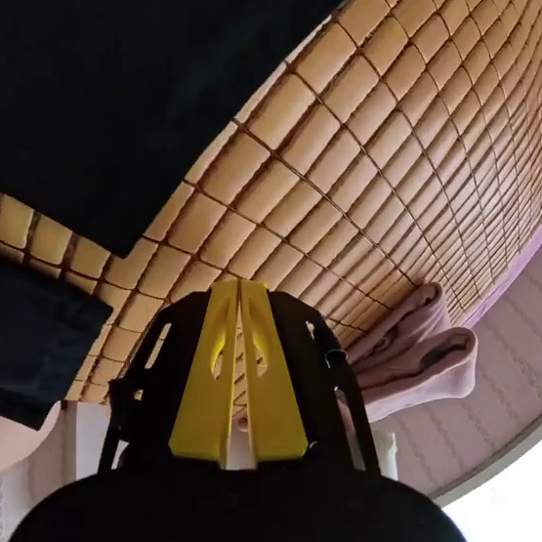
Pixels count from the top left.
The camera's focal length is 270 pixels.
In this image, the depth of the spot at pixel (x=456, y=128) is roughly 200 millimetres.
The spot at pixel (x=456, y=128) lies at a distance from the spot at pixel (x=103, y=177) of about 283 millimetres.
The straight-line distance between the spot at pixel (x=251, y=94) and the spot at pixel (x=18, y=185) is 142 millimetres.
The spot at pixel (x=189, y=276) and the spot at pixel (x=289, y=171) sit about 103 millimetres from each other.
